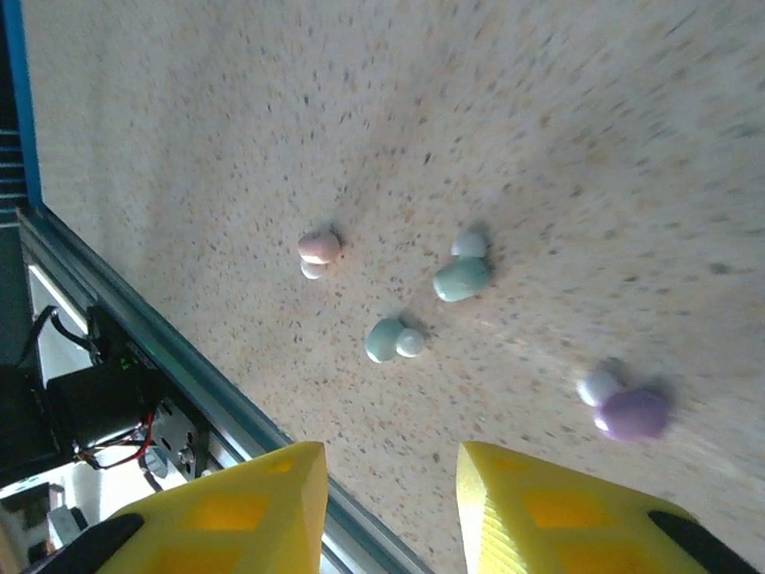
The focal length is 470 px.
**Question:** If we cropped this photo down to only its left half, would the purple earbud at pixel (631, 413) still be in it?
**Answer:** no

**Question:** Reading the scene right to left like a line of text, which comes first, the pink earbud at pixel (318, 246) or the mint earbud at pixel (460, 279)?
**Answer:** the mint earbud

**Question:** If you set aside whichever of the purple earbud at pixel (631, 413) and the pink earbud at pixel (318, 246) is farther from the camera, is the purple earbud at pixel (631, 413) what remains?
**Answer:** yes

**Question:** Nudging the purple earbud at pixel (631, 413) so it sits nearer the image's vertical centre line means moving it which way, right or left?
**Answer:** left

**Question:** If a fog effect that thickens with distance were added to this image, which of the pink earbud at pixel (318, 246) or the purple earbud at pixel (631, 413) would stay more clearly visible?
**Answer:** the purple earbud

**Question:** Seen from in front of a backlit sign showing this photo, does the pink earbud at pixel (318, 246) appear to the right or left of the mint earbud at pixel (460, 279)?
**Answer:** left

